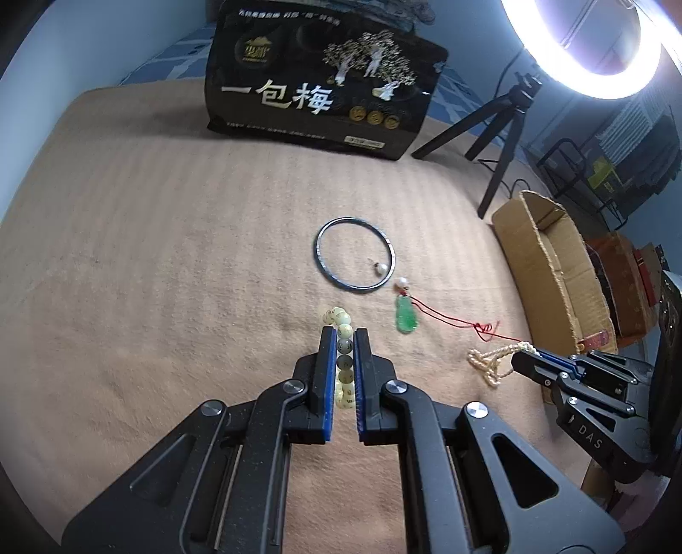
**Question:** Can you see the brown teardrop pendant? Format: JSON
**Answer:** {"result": false}

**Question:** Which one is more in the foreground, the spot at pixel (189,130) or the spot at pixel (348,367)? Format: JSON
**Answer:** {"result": "spot at pixel (348,367)"}

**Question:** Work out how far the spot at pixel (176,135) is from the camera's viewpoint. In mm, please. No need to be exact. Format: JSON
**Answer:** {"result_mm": 222}

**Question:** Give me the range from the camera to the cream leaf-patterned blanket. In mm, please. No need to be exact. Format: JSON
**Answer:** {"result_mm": null}

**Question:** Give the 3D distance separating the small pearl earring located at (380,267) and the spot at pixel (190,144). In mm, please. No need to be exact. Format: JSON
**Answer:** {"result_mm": 235}

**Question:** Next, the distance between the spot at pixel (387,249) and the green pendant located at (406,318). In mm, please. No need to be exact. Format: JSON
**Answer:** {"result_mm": 64}

